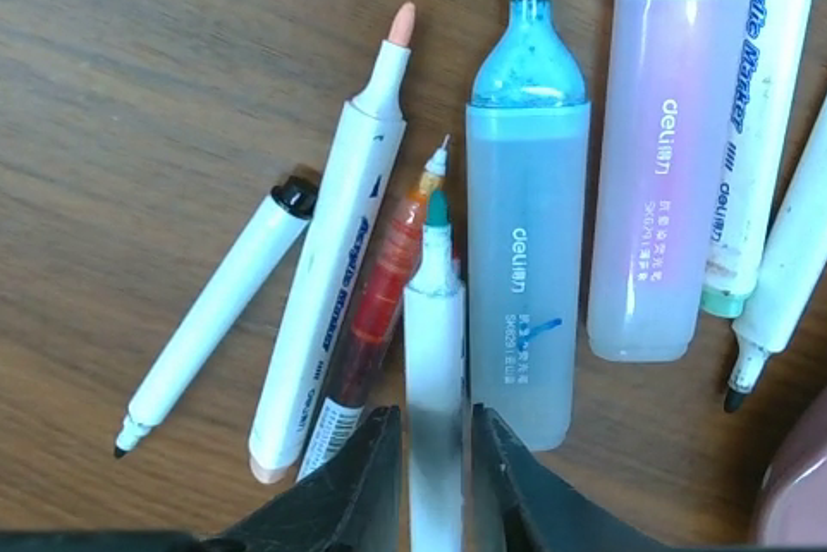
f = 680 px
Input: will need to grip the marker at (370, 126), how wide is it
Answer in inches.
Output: 0.5 in.
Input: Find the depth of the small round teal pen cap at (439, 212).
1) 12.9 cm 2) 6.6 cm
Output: 1
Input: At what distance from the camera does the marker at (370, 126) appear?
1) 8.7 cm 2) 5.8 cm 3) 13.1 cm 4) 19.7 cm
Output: 3
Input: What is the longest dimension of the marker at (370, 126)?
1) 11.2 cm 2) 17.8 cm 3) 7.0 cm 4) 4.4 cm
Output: 1
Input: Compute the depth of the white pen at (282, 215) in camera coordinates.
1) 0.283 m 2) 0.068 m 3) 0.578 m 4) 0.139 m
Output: 4
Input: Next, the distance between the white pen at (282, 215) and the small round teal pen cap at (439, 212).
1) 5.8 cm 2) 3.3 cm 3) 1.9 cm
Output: 2
